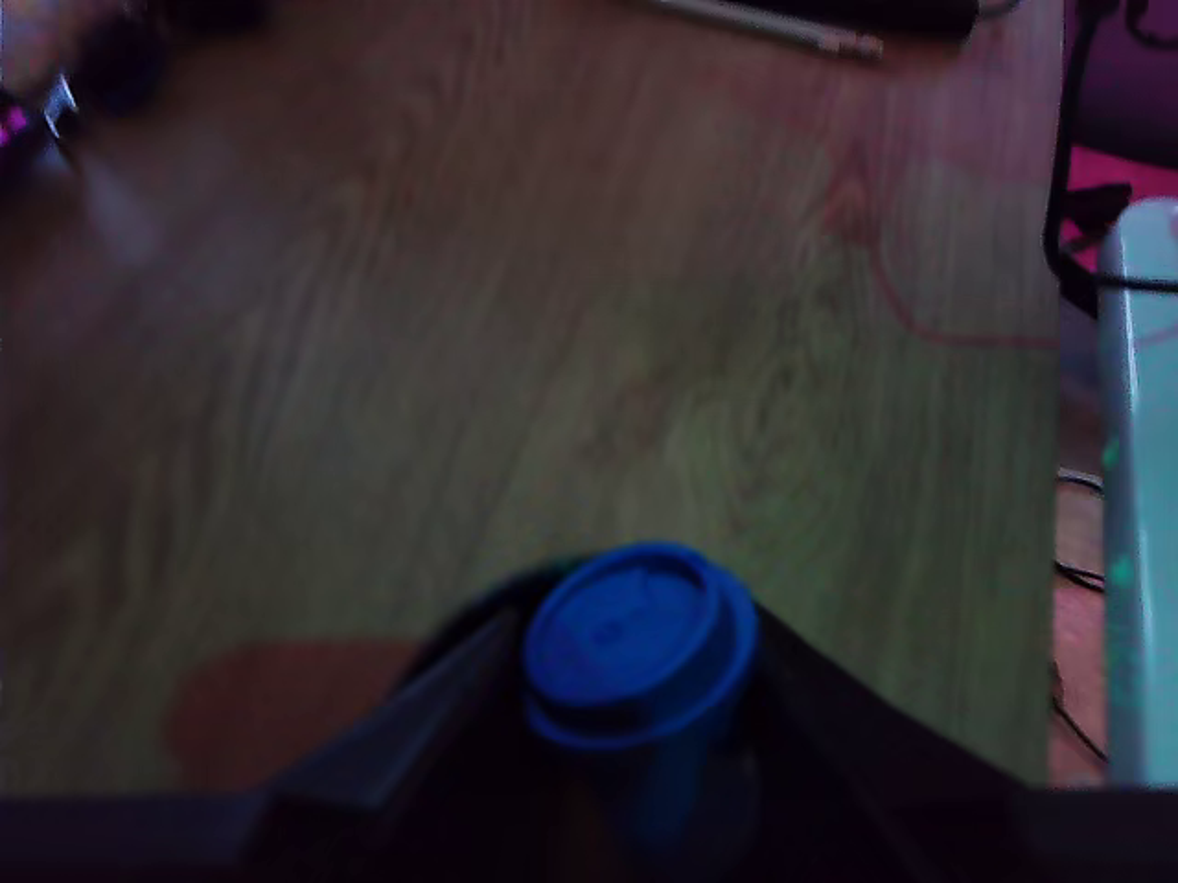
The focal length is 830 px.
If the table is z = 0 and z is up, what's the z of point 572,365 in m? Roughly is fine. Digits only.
0.00

